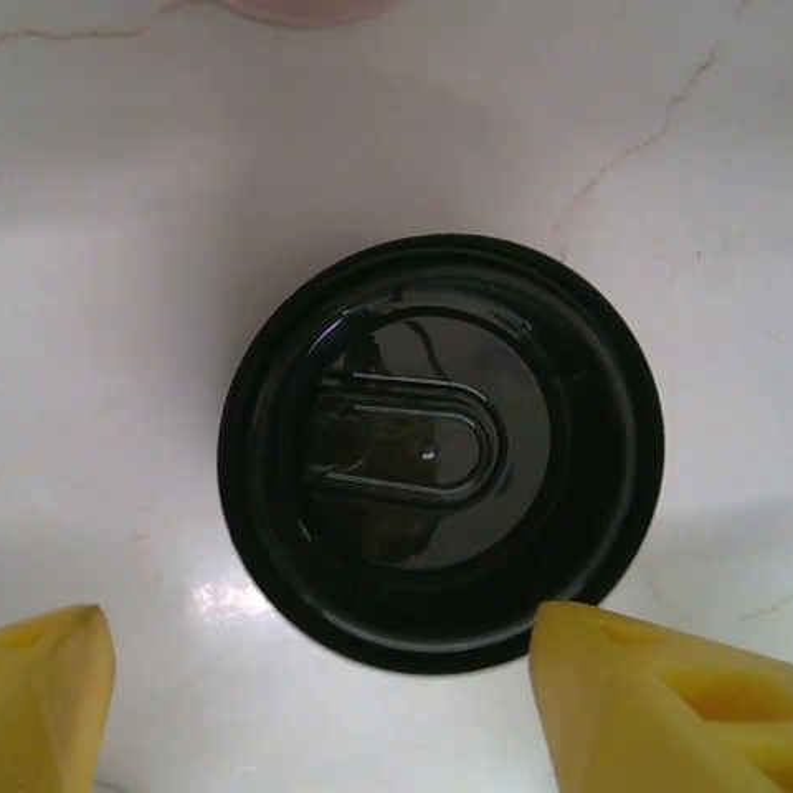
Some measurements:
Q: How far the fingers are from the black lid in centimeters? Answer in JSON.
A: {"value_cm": 6.3}
